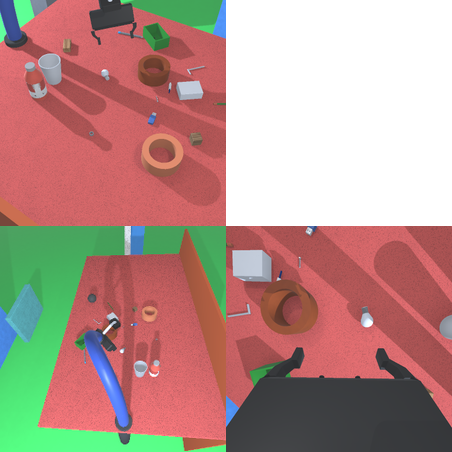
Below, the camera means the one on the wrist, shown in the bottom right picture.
1. How far forward until the jaws are level with the block @ 252,265?
Around 17.5 cm.
2. How far forward until the jaws are level with the roll of tape @ 277,302?
Around 13.5 cm.
3. How far forward until the jaws are level with the bolt @ 300,262?
Around 19.6 cm.
4. How far forward until the jaws are level with the hex key @ 242,314?
Around 15.0 cm.
5. How far forward until the jaws are level with the bulb @ 366,318?
Around 9.5 cm.
6. Left/right offset of the bulb @ 366,318 with respect to the end effector?
5.5 cm to the right.
7. lateral delta fingertips to the block @ 252,265
19.9 cm to the left.
8. Is the bolt @ 300,262 to the gripper's left or to its right?
Left.
